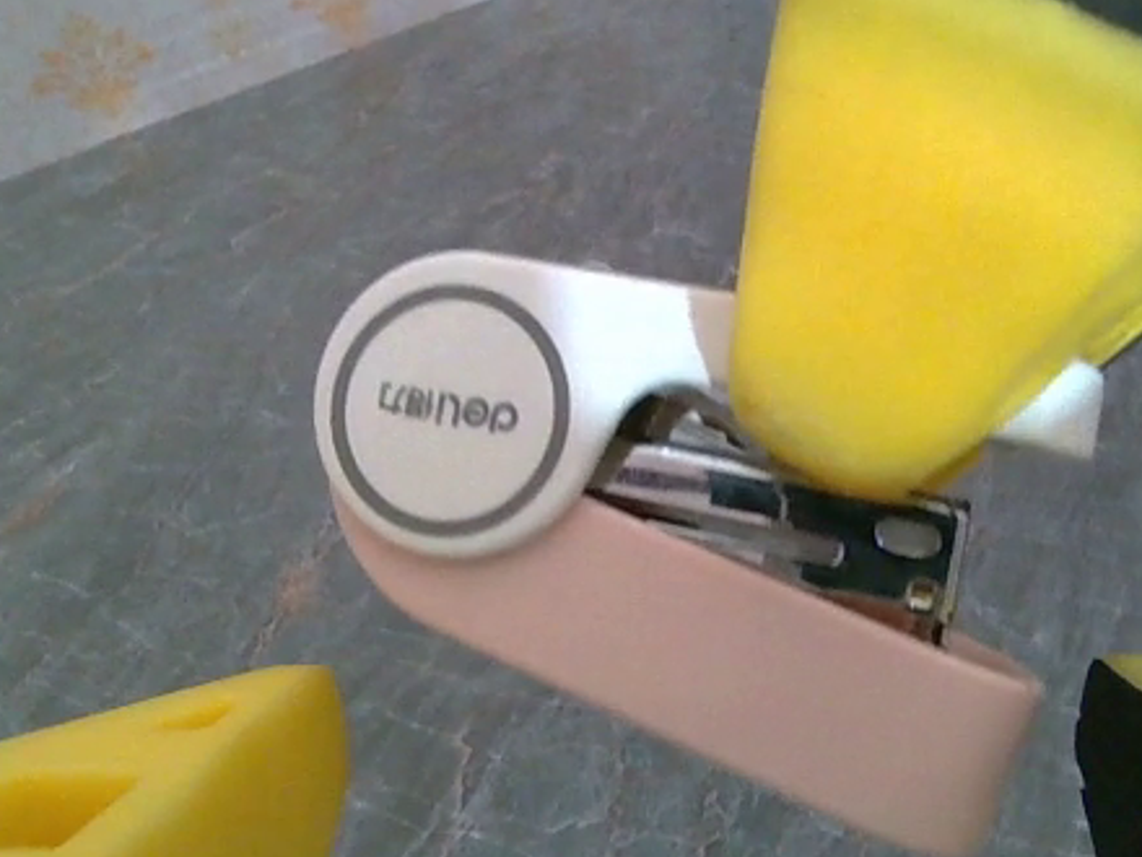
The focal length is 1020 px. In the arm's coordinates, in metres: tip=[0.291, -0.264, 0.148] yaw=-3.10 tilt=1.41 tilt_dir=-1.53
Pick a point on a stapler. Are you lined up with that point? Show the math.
Stapler: pixel (709, 619)
Spot straight below the gripper: (708, 712)
Offset right in the image ~ 0.001 m
Offset up in the image ~ -0.002 m
Image right, in the arm's axes = (cos(yaw), sin(yaw)) = (cos(-3.10), sin(-3.10)) = (-0.999, -0.042)
Image up, in the arm's axes = (-sin(yaw), cos(yaw)) = (0.042, -0.999)
Move = offset right * image right + offset up * image up = 0.001 * (-0.999, -0.042) + (-0.002) * (0.042, -0.999) = (-0.001, 0.002) m
New position = tip + move = (0.291, -0.264) + (-0.001, 0.002) = (0.290, -0.262) m
Length of the move = sqrt((-0.001)**2 + 0.002**2) = 0.002 m
Lined up (within 0.02 m)? 0.002 < 0.02, so yes
